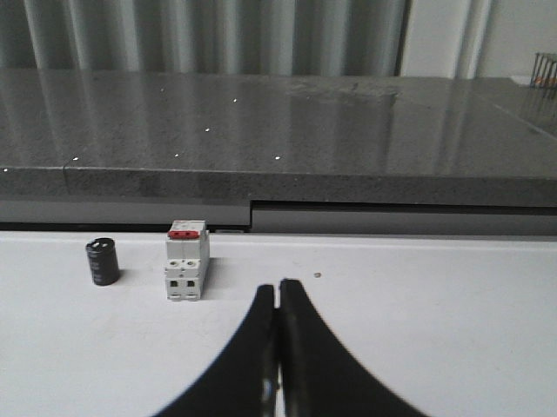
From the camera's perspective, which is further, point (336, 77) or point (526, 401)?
point (336, 77)

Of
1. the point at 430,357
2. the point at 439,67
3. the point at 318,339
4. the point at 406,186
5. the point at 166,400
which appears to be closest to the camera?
the point at 318,339

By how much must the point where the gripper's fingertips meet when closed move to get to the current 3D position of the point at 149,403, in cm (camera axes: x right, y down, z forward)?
(-10.6, 13.6, 23.6)

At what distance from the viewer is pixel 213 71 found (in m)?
1.047

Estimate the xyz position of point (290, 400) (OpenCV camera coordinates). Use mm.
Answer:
(3, 41, 87)

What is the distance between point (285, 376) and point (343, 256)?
0.462 metres

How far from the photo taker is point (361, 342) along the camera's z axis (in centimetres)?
41.7

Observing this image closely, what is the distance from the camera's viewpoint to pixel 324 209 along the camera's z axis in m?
0.589

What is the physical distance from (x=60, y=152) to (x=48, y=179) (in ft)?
0.167

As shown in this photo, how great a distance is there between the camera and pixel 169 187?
54.1cm

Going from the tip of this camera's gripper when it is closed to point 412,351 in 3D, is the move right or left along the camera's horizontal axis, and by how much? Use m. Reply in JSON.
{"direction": "right", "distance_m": 0.127}

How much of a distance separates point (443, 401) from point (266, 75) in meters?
0.830

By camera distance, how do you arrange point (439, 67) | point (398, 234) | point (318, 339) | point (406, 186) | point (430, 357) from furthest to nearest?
point (439, 67)
point (398, 234)
point (406, 186)
point (430, 357)
point (318, 339)

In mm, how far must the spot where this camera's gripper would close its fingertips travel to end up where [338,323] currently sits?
342

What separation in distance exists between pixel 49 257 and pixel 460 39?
37.97 inches

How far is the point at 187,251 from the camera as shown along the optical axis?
0.456 meters

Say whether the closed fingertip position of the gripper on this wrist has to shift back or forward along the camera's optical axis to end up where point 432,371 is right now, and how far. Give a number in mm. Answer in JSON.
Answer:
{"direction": "forward", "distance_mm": 272}

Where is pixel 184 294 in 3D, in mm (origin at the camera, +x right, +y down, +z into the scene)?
(-98, 104, 461)

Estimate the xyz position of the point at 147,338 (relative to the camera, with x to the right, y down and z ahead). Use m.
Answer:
(-0.123, 0.135, 0.415)

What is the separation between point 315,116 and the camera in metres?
0.748

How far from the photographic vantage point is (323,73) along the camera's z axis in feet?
3.377

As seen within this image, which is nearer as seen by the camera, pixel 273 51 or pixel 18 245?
pixel 18 245

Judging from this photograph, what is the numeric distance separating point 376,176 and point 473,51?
26.81 inches

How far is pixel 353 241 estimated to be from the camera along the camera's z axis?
1.894 feet

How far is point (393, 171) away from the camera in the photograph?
21.40 inches

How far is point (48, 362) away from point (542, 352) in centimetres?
45.8
